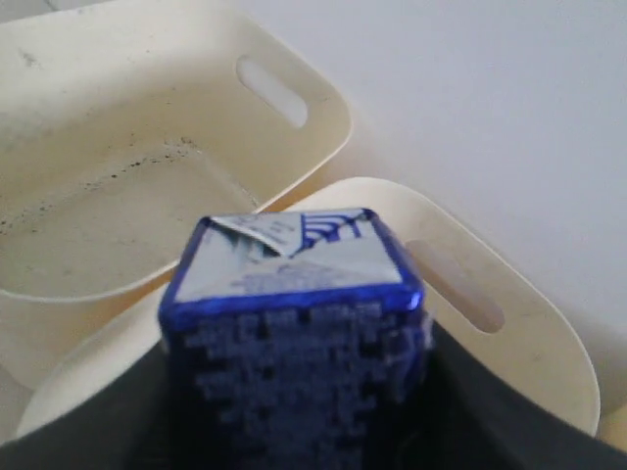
In this photo, of the spot at [139, 197] and the blue-and-white soft pack @ [295, 257], the one closer to the camera is the blue-and-white soft pack @ [295, 257].
The z-distance from the camera to the spot at [103, 367] is 17.8 centimetres.
In this image, the depth of the spot at [430, 371] is roughly 9.0 centimetres.
